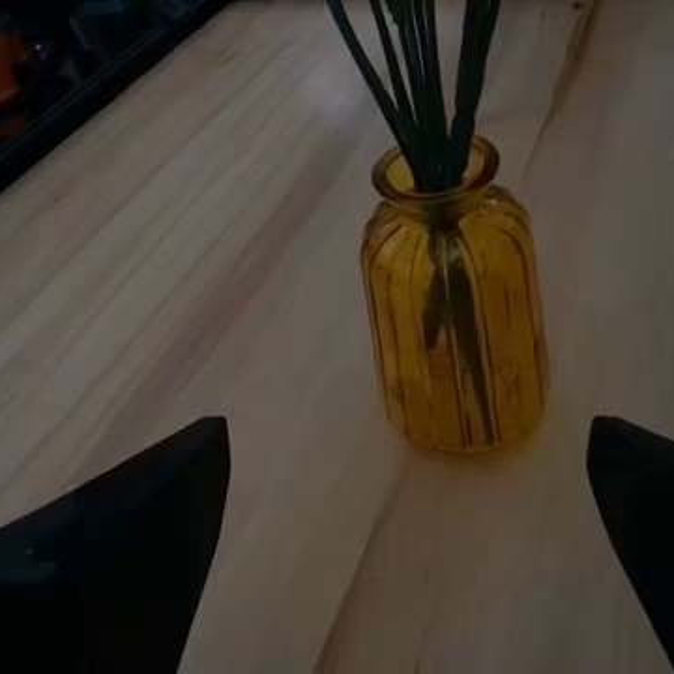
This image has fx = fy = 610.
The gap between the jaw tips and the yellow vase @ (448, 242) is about 3.6 inches.
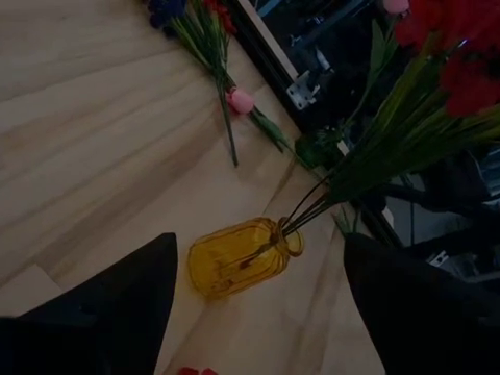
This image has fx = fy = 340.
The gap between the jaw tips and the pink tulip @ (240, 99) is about 17.3 inches.
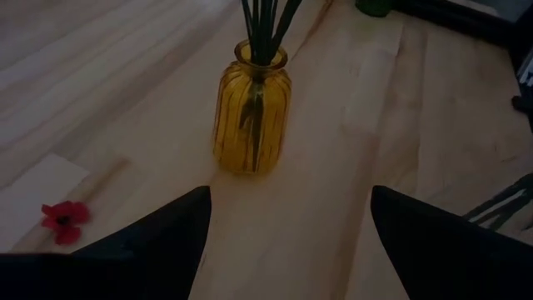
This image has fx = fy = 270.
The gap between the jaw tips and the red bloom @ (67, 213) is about 7.6 inches.
